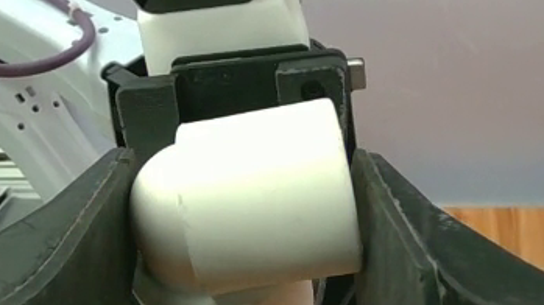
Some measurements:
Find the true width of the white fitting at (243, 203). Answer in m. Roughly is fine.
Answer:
0.04 meters
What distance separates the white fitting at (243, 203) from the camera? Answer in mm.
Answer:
116 millimeters
